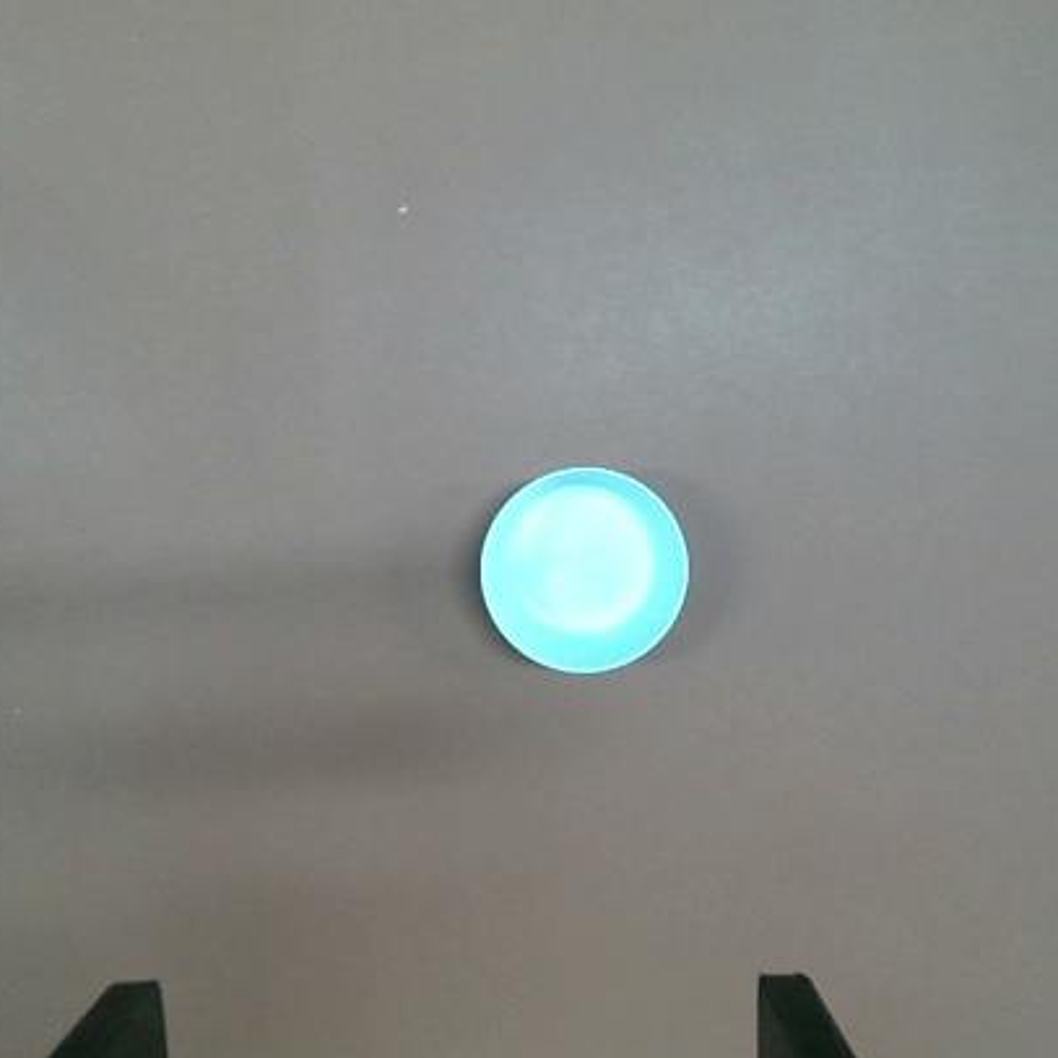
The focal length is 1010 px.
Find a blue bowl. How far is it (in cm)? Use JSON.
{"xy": [583, 552], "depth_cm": 61.2}
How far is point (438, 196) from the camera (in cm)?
58.1
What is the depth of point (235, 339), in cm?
59.9
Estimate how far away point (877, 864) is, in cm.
66.5
